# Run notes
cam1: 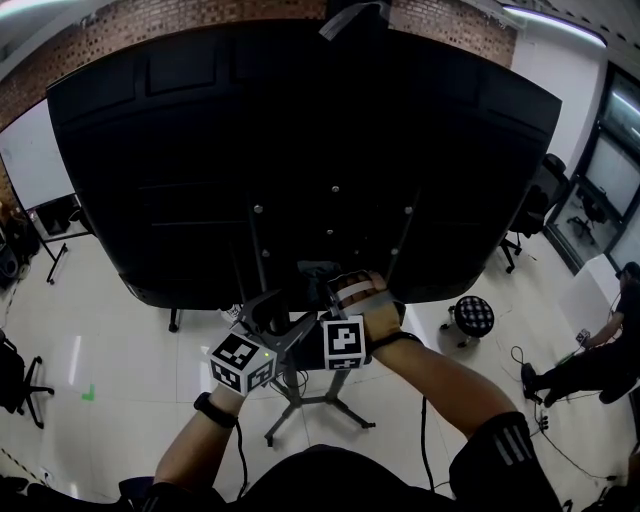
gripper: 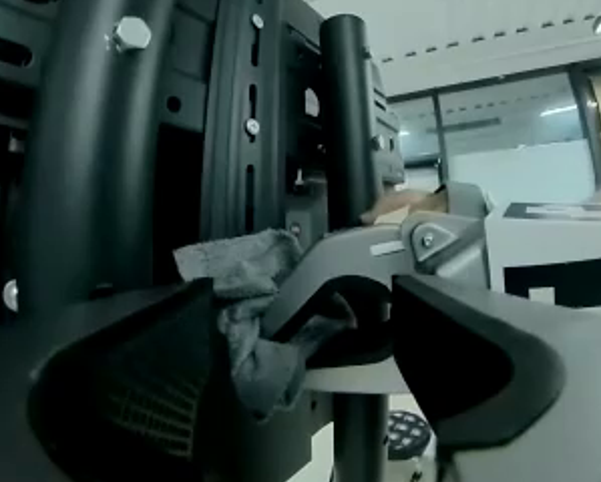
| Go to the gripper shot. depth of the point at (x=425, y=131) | 3262 millimeters. |
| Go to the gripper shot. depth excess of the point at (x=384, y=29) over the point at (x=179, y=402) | 2164 millimeters. |
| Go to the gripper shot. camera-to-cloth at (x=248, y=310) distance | 180 millimeters. |
